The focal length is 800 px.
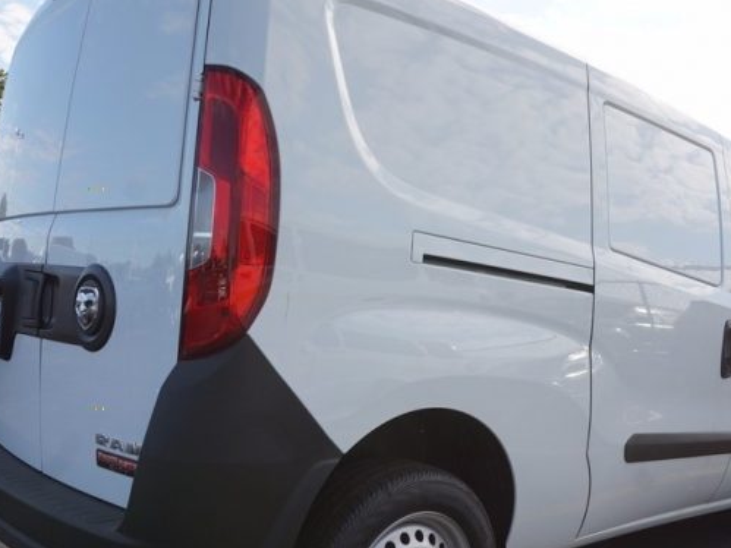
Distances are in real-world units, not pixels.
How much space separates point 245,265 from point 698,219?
7.11 feet

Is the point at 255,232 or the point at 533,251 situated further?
the point at 533,251

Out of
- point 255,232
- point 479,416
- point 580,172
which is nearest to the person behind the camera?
point 255,232

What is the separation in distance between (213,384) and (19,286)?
1052mm

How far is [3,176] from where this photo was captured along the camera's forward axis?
2880mm

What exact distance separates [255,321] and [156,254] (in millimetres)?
337

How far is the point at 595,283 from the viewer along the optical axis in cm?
263

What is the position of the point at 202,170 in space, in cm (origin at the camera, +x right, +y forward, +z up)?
(-38, 189, 24)

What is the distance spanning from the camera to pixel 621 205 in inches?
111

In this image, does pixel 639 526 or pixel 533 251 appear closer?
pixel 533 251

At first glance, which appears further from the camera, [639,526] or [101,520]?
[639,526]

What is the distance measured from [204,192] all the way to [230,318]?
31cm

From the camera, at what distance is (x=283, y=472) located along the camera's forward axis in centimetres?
184

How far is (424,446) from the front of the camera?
2390mm

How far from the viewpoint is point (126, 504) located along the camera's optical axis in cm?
194

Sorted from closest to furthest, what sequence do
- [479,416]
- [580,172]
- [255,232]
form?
[255,232], [479,416], [580,172]

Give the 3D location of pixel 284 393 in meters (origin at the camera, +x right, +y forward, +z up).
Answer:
(-0.19, 1.83, -0.28)

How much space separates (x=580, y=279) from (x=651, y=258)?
495 mm

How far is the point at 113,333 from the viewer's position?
2046 mm

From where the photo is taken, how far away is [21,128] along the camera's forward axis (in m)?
2.78

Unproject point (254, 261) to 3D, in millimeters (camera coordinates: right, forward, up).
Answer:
(-253, 1823, 27)

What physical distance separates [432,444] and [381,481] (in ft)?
1.32

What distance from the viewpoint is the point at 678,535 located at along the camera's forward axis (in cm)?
414
